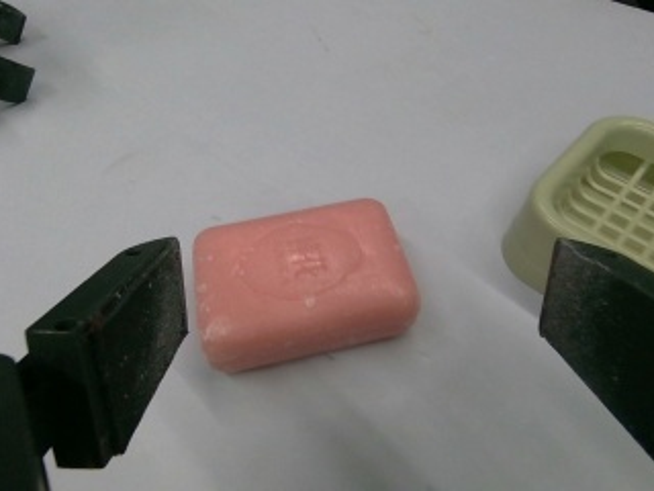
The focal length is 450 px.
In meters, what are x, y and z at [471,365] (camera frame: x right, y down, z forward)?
(0.053, 0.044, 0.163)

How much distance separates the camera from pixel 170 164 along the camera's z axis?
23.3 cm

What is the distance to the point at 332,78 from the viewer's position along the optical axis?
0.901 ft

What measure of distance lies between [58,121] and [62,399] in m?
0.248

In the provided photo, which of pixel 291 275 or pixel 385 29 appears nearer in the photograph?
pixel 291 275

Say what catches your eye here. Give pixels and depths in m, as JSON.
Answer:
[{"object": "pale green soap dish", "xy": [648, 209], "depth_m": 0.182}]

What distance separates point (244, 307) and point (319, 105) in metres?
0.152

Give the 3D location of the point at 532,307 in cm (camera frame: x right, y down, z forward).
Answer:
(8.1, 2.5, 17.6)

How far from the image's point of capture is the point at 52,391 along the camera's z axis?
6.4cm

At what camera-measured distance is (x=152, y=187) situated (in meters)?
0.224

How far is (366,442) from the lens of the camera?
0.486 feet

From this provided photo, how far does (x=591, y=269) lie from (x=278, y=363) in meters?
0.114

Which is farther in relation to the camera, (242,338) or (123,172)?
(123,172)

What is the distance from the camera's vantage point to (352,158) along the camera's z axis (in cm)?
23.1

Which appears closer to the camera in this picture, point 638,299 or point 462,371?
point 638,299

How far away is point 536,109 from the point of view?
0.822 ft

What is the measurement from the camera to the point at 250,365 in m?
0.154

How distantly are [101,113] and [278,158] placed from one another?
0.118m
